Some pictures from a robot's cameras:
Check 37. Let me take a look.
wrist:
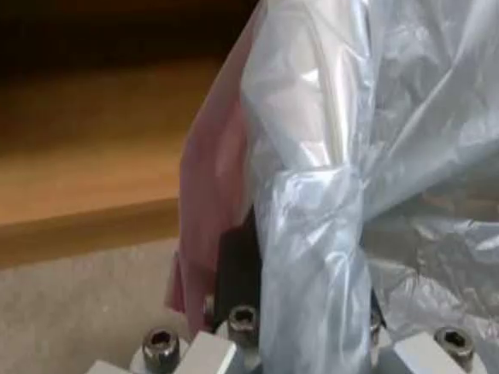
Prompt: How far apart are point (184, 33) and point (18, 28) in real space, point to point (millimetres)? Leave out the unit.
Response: 228

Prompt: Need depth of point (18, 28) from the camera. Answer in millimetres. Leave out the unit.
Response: 575

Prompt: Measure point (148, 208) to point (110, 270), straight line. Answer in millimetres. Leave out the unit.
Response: 74

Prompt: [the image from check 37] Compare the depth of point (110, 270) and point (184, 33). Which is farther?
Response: point (184, 33)

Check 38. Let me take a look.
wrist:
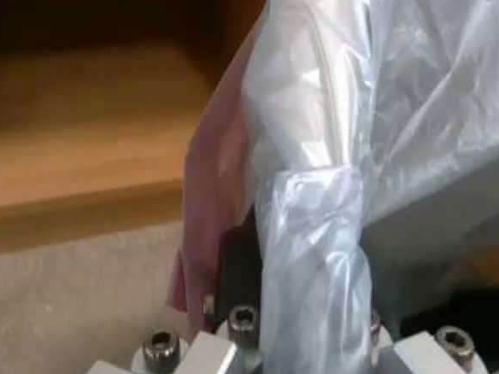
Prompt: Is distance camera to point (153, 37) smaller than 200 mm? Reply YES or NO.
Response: NO.

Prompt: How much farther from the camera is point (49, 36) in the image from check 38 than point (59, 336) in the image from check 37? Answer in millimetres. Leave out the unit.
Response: 103

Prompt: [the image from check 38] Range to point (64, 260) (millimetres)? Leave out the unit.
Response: 432

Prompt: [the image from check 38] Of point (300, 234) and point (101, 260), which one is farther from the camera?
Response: point (101, 260)

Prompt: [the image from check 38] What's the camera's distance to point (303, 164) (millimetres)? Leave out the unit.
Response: 97

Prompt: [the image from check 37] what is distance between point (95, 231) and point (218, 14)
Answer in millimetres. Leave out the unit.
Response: 335

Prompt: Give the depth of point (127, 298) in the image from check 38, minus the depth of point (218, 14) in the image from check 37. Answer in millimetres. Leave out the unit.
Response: -232

